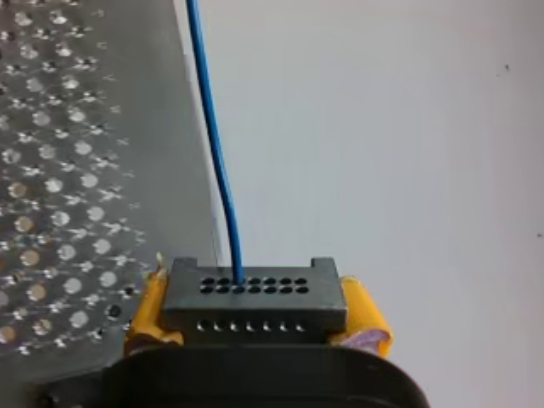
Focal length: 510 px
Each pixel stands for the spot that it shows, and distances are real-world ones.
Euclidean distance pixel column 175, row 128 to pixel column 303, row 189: 9.8cm.
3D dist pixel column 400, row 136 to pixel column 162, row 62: 18.0cm.
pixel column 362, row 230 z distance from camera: 37.2cm.
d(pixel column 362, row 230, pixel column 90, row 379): 20.6cm.
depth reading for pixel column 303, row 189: 35.8cm.
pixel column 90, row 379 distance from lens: 28.9cm.
